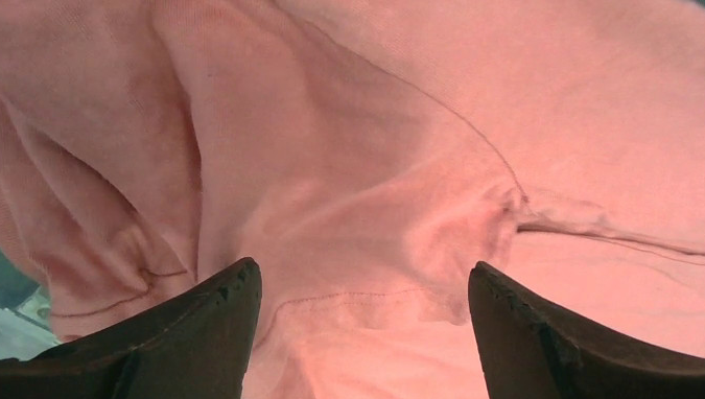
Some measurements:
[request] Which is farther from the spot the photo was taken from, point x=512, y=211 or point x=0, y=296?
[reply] Point x=512, y=211
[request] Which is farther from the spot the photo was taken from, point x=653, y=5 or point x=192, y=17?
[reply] Point x=653, y=5
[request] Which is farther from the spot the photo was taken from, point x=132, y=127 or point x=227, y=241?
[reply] Point x=227, y=241
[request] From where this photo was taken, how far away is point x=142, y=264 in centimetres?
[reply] 16.2 centimeters
